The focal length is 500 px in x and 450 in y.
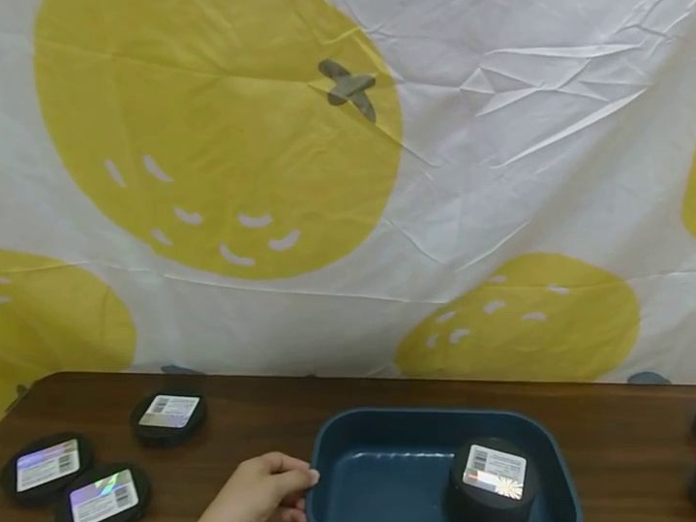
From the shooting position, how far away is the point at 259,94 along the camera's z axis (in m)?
0.408

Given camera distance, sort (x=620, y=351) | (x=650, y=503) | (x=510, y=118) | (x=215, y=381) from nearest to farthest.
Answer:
(x=510, y=118) → (x=650, y=503) → (x=620, y=351) → (x=215, y=381)

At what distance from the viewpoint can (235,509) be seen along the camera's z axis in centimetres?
38.1

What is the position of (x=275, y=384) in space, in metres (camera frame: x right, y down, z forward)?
(-0.097, 0.183, 0.680)

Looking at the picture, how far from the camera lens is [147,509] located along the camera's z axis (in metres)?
0.499

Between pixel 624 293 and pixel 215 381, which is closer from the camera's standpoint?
pixel 624 293

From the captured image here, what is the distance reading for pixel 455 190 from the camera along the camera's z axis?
46.9cm

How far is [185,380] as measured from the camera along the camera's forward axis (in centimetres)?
69.0

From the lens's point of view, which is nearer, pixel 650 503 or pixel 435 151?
pixel 435 151

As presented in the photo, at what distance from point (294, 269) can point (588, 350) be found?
1.247ft

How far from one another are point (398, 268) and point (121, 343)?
0.364 m

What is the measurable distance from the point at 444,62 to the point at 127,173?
30.6 centimetres

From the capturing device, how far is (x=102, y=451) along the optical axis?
547mm

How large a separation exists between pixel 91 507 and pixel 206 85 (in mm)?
439

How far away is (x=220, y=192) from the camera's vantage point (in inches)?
18.48

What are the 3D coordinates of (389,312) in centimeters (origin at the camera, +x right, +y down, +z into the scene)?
(4.8, 6.4, 56.4)

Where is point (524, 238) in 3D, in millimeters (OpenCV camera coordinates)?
(183, -26, 502)

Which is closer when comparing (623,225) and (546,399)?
(623,225)

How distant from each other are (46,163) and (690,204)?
637 millimetres

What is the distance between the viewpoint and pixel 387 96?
413mm

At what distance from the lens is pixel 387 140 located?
1.439 feet

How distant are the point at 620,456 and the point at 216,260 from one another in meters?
0.506

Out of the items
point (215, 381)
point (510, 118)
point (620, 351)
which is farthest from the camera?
point (215, 381)
